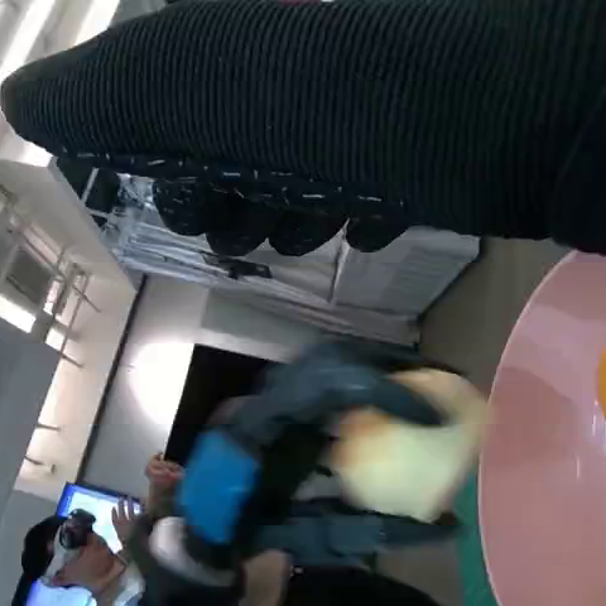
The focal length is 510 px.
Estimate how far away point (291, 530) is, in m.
0.219
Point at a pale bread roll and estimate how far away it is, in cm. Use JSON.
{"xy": [399, 467], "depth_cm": 18.1}
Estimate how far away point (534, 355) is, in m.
0.304
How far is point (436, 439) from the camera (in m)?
0.176
